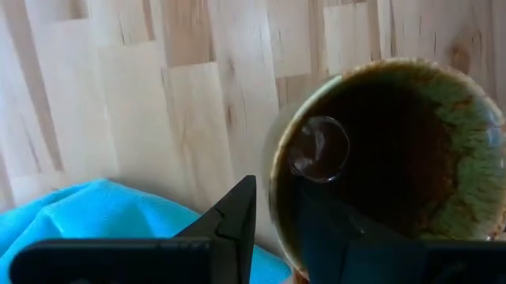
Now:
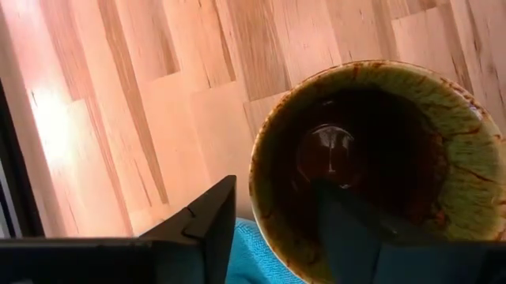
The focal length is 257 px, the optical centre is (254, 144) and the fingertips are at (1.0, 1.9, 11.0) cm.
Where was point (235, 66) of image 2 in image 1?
[155, 23]
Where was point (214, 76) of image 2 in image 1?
[130, 30]
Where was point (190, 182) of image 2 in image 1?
[92, 150]
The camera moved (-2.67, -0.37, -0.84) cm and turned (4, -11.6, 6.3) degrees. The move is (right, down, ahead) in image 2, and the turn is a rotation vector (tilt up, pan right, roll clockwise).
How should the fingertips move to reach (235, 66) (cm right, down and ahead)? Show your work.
Match in image 1: (155, 23)
Lens distortion: small
Corrected for the turn = (155, 23) rotated by (-4, 11.6, -6.3) degrees = (202, 58)
Disparity in x = 202 − 235 = -33 px
Pixels from centre = 202 − 254 = -52 px
Depth = (focal length × move right − pixels from centre × move ahead) ÷ disparity = (257 × (-2.67) − (-52) × (-0.84)) ÷ (-33) = (-686.19 − 43.68) ÷ (-33) = -729.87 ÷ (-33) = 22.1 cm
Right of the camera = (x − centre x) × depth ÷ focal length = (235 − 254) × 22.1 ÷ 257 = -1.6 cm
Down from the camera = (y − centre y) × depth ÷ focal length = (66 − 144) × 22.1 ÷ 257 = -6.7 cm
From the fingertips = (right, down, depth) − fingertips = (-1.6, -6.7, 22.1) − (1.0, 1.9, 11.0) = (-2.6, -8.6, 11.1) cm
Is that point where the fingertips would close? no
